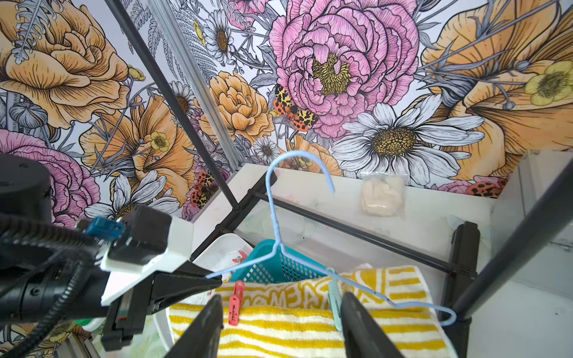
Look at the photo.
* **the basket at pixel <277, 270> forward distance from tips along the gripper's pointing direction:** 27.7 cm
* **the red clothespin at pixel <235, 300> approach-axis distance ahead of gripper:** 11.5 cm
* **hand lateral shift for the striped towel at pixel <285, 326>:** right: 0.4 cm
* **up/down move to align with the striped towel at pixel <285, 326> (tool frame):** down: 17.2 cm
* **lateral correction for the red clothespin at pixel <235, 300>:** left
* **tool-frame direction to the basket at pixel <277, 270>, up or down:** down
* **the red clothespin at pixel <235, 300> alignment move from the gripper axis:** left: 6.3 cm; down: 16.0 cm
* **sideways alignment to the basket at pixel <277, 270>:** left: 1.2 cm
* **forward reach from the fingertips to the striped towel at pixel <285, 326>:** 9.1 cm
